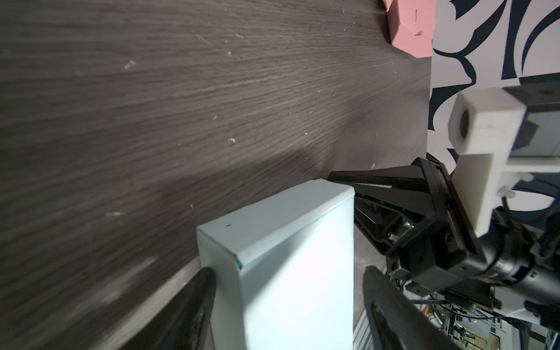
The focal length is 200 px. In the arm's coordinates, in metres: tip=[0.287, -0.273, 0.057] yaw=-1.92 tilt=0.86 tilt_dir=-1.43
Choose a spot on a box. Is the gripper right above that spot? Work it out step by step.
Box: at (273, 230)
Where the gripper would land: (282, 277)
Gap right in the picture ≈ -0.002 m
Gap up in the picture ≈ 0.021 m
Picture right, in the arm's axes = (cos(yaw), sin(yaw)) = (cos(-1.92), sin(-1.92)) = (-0.342, -0.940)
Picture up, in the arm's axes = (-sin(yaw), cos(yaw)) = (0.940, -0.342)
Move = gap right × picture right + gap up × picture up = -0.002 × (-0.342, -0.940) + 0.021 × (0.940, -0.342) = (0.020, -0.005) m
Goal = tip + move = (0.287, -0.273) + (0.020, -0.005) = (0.307, -0.278) m
Length of the move = √(0.020² + (-0.005)²) = 0.021 m
Lined up (within 0.02 m)? 0.021 ≥ 0.02, so no
